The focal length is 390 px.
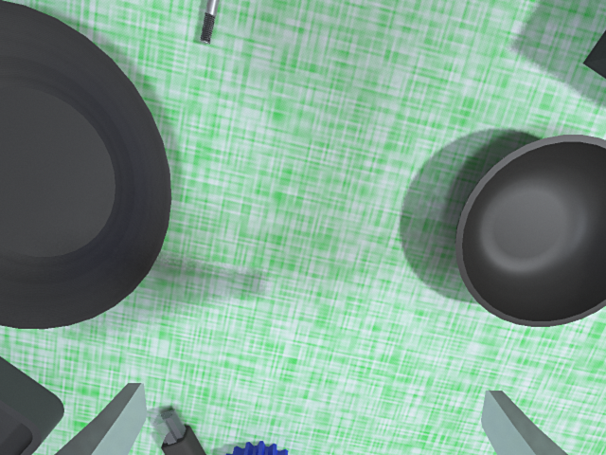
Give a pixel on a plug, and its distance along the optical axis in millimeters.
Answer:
(176, 435), 221 millimeters

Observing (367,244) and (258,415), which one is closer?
(367,244)

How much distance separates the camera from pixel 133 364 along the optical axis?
8.68 inches

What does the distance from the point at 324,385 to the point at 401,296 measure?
2.73 inches

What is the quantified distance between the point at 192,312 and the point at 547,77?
0.21 m

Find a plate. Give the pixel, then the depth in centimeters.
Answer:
[72,176], 19.0 centimeters

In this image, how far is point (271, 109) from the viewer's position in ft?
0.61

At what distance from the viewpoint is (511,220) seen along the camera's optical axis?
0.643 feet

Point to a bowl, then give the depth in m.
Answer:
(538, 233), 0.198 m

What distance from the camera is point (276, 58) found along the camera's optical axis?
180 millimetres

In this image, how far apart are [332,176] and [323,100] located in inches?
1.44

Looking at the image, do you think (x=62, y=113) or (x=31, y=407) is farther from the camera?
(x=31, y=407)

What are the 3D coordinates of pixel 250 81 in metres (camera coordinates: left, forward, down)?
(0.025, 0.182, -0.069)

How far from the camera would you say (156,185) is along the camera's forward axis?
17.7cm

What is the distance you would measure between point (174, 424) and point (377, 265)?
0.14 metres

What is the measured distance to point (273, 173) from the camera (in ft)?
0.64

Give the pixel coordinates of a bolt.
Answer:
(209, 21)

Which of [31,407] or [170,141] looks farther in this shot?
[31,407]

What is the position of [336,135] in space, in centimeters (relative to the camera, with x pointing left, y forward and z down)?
(-1.6, 18.9, -4.5)

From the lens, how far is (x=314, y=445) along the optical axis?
0.772 ft

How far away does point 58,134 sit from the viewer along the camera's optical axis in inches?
7.26
